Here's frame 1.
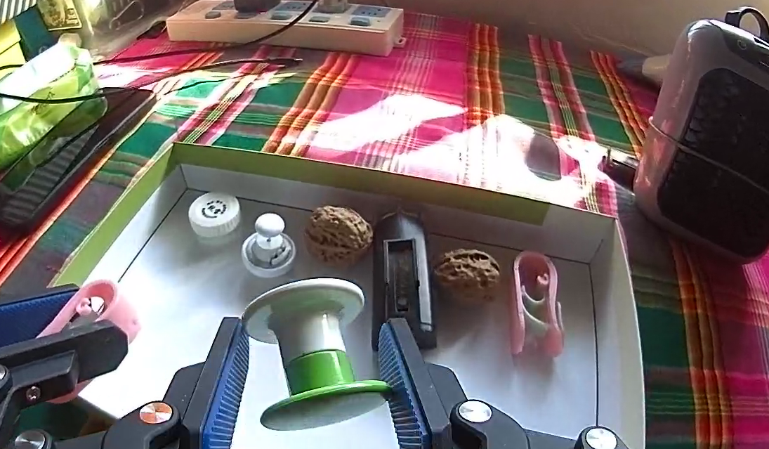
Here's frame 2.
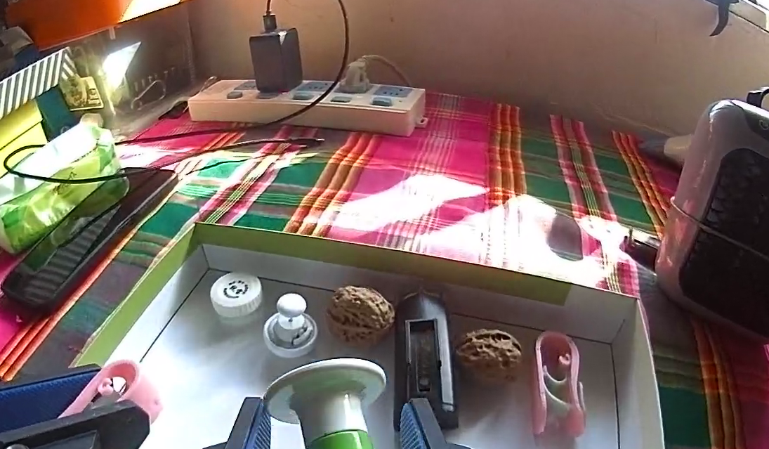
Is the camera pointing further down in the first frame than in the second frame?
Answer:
yes
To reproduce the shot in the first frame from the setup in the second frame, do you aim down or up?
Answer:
down
